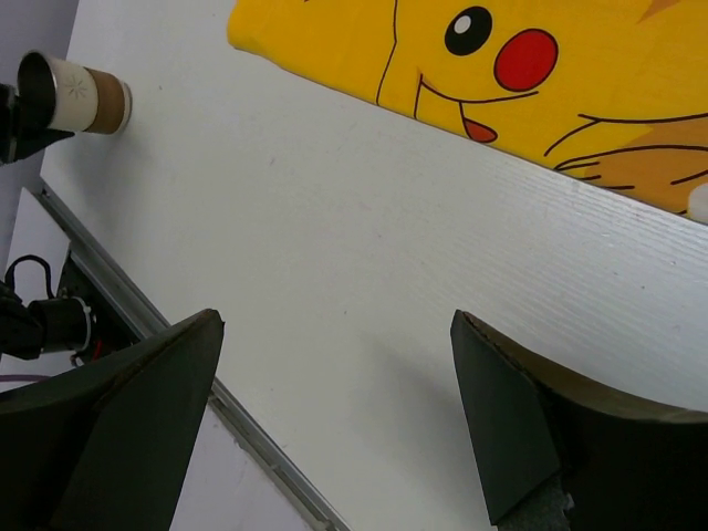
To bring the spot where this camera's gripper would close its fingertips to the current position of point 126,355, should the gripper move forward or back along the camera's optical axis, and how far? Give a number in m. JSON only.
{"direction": "back", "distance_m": 0.049}

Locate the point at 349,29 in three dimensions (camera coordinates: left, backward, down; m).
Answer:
(0.004, -0.318, -0.180)

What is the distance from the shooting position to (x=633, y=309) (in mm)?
218

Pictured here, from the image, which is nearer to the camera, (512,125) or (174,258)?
(512,125)

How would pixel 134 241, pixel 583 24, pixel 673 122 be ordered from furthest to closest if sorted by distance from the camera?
pixel 134 241, pixel 583 24, pixel 673 122

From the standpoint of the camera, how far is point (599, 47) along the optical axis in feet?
0.742

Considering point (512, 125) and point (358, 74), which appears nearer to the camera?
point (512, 125)

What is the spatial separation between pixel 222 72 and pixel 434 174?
24.6 cm

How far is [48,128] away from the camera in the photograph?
1.476ft

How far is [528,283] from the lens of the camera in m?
0.248

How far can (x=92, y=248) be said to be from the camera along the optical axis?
55.6cm

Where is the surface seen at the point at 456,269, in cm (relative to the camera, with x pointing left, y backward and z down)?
(-6.4, -27.3, -0.2)

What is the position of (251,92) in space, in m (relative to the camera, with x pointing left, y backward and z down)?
(0.090, -0.379, -0.158)

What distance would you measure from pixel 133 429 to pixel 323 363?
0.247 meters

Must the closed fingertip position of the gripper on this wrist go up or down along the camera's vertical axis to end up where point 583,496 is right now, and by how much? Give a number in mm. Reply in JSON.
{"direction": "down", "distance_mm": 18}

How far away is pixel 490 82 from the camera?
0.849 ft

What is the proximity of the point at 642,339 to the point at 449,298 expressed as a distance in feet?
0.343

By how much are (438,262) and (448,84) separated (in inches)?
4.46

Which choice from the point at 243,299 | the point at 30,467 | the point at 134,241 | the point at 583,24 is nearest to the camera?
the point at 30,467

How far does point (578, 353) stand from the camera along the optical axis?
23.3 cm

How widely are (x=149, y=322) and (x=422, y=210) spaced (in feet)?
1.129

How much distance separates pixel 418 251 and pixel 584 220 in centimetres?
10.0

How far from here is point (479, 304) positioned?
26.4 cm

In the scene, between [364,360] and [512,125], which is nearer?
[512,125]

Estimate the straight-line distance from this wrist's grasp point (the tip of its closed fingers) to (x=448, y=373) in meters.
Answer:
0.150

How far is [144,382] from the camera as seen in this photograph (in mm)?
95

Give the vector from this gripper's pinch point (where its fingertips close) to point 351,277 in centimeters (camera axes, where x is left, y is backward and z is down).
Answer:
(-0.4, -16.9, -1.3)
